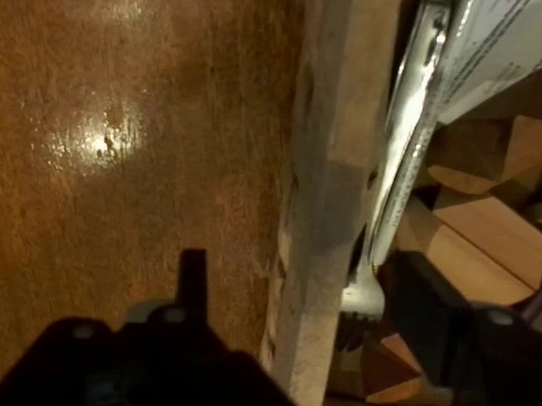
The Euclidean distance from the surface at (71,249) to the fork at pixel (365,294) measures 14.9 cm.
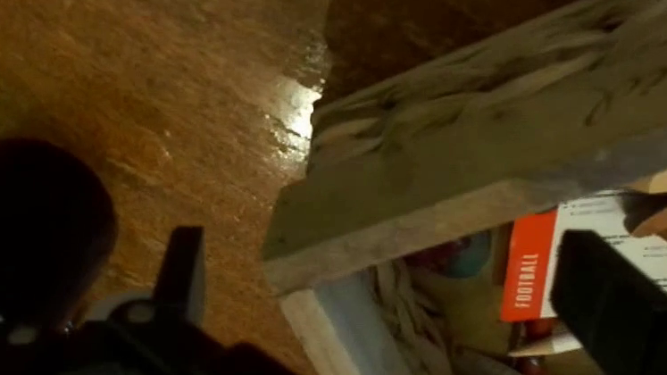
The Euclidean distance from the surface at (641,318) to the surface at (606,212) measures 13.3 cm.
